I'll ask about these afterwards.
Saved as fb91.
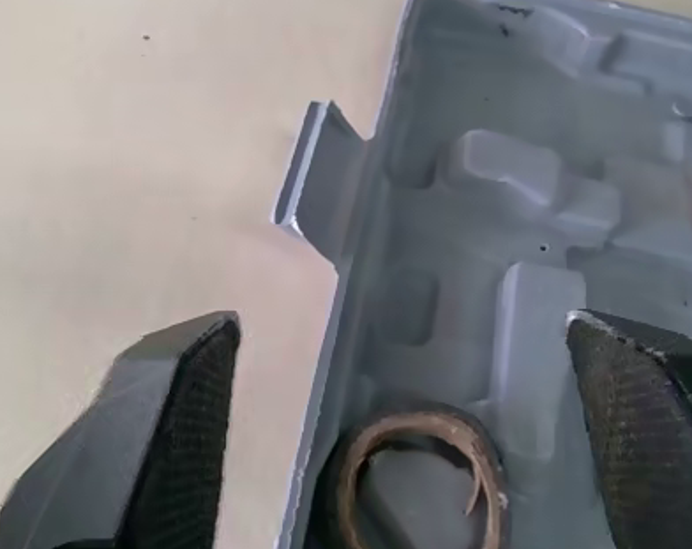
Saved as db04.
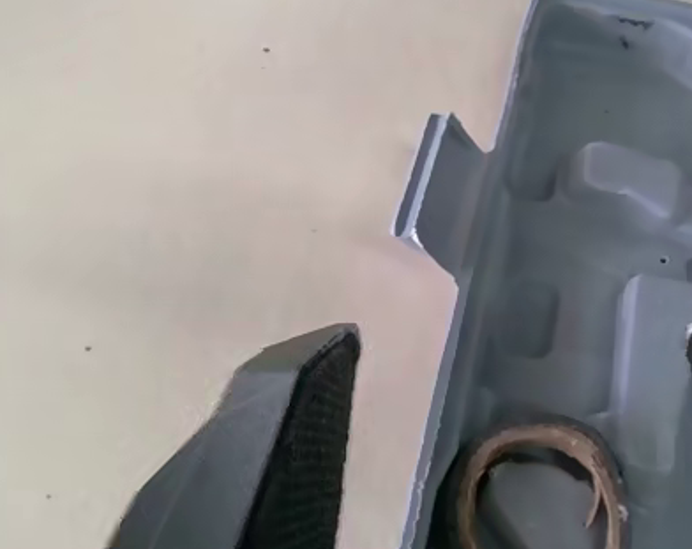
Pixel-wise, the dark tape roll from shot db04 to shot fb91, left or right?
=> left
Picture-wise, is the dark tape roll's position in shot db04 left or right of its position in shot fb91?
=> right
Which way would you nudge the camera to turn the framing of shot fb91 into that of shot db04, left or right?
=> left
